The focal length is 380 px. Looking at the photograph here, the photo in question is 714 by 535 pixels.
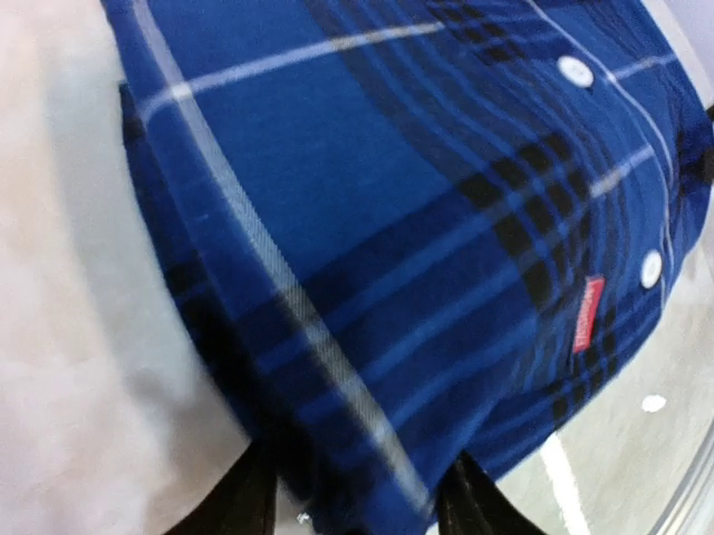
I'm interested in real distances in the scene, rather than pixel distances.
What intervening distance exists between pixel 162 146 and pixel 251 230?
40mm

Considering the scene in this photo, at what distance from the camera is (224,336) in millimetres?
102

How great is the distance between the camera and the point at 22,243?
9.2cm

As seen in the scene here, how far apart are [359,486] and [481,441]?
2.10 inches

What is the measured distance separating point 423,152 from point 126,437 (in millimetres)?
137

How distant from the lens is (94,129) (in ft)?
0.344

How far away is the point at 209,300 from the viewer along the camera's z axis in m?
0.103

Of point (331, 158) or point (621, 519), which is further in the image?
point (621, 519)

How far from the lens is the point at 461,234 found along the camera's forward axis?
113mm

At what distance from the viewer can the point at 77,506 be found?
8.5 cm

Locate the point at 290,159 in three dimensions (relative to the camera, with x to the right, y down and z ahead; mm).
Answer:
(-20, -32, 116)

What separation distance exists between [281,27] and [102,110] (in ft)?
0.240

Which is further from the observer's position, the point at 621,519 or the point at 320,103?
the point at 621,519

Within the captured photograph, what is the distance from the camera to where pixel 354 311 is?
103 mm

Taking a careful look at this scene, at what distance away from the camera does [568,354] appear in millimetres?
135

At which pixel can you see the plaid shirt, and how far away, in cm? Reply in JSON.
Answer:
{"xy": [424, 224], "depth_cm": 11.4}

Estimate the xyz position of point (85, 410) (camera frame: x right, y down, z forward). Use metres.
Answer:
(-0.085, 0.047, 0.093)
